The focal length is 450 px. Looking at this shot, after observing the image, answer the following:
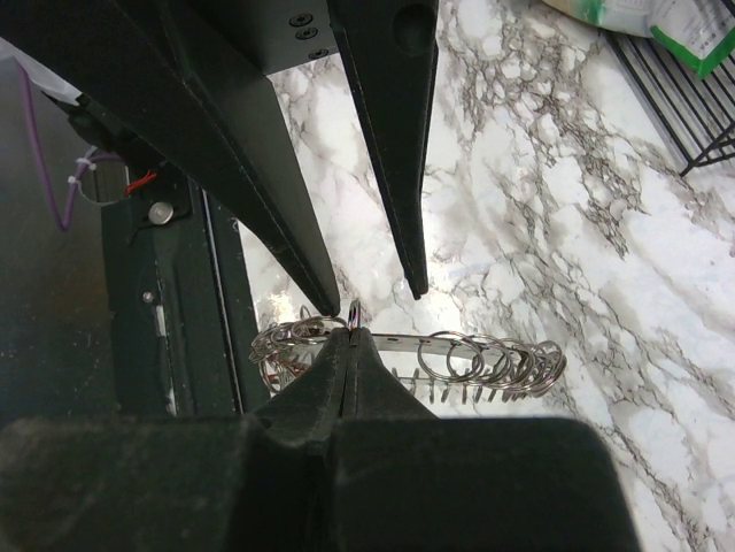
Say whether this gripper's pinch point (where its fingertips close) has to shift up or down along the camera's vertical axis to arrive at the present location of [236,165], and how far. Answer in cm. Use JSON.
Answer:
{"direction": "up", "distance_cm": 4.5}

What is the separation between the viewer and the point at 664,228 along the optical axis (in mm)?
452

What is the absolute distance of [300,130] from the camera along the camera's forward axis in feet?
1.798

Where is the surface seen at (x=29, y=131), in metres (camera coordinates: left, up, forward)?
(0.463, 0.199, 0.605)

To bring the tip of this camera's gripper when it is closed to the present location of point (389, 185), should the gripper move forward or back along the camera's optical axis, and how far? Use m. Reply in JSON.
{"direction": "back", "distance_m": 0.042}

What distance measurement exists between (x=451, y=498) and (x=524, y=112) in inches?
21.80

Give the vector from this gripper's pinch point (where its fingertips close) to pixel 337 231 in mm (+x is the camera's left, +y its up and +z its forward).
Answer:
(31, 71, 350)

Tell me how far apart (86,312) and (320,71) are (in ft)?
1.321

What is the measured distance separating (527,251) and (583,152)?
134 millimetres

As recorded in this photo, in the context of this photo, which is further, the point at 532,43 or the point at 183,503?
the point at 532,43

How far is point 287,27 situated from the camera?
0.117 meters

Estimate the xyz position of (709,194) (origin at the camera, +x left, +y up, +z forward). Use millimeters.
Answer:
(-348, 86, 457)

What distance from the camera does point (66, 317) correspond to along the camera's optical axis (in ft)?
1.667

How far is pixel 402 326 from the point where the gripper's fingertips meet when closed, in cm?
31.1

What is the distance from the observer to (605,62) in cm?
52.1

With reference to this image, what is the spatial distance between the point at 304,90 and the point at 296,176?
18.79 inches

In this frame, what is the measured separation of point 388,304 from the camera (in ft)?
1.527

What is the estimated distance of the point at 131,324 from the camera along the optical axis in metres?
0.495

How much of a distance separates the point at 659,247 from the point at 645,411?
0.531ft

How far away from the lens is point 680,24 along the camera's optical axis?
1.401 ft

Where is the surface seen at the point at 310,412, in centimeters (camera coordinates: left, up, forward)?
(1.1, -2.4, 8.1)

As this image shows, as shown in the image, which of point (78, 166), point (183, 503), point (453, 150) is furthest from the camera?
point (78, 166)

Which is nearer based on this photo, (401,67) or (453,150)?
(401,67)

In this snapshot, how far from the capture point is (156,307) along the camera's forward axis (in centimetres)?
49.7

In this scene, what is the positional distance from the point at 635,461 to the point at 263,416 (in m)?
0.425

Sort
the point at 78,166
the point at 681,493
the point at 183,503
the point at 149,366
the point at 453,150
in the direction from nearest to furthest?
the point at 183,503, the point at 681,493, the point at 149,366, the point at 453,150, the point at 78,166
